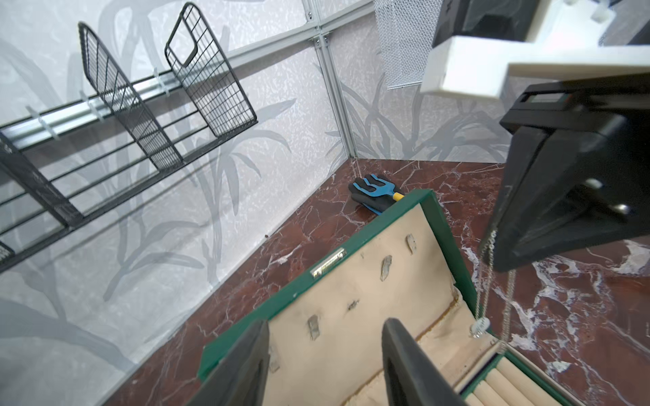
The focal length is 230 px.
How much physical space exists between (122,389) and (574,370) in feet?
2.19

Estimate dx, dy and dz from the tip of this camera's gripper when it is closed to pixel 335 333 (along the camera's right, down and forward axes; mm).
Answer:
(10, 62, 112)

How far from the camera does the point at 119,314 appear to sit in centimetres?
44.1

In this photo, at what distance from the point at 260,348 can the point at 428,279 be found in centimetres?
20.3

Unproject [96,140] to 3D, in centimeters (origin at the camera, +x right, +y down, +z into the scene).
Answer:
(-38.8, -9.8, 38.9)

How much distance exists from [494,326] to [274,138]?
1.966 feet

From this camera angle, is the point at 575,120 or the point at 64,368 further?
the point at 64,368

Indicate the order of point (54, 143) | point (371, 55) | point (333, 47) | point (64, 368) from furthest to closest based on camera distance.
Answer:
point (333, 47) > point (371, 55) > point (64, 368) > point (54, 143)

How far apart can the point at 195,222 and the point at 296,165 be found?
324 mm

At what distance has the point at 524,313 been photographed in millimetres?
296

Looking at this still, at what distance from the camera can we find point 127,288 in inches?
17.53

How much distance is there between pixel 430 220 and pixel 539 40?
0.531 feet

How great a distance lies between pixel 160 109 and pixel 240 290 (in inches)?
15.03

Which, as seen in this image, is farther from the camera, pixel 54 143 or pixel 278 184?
pixel 278 184

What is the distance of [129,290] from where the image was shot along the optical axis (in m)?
0.45

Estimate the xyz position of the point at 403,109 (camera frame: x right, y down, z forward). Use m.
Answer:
(0.238, -0.256, 0.680)

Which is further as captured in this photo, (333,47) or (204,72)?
(333,47)

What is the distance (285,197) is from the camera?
698mm

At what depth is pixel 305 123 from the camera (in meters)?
0.72

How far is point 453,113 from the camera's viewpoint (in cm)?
60.7

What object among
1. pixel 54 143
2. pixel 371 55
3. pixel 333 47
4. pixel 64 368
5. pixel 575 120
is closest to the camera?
pixel 575 120

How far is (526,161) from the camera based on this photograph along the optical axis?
12.9 centimetres

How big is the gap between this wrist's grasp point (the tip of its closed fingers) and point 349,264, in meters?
0.12

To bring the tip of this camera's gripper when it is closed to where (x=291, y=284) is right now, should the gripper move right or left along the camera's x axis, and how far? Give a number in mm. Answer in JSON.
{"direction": "left", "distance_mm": 27}

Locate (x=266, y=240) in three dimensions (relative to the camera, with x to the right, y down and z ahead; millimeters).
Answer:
(-155, 98, 612)

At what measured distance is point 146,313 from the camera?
47.2cm

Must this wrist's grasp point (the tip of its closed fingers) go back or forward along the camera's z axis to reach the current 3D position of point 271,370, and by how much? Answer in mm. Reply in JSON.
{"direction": "forward", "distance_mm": 95}
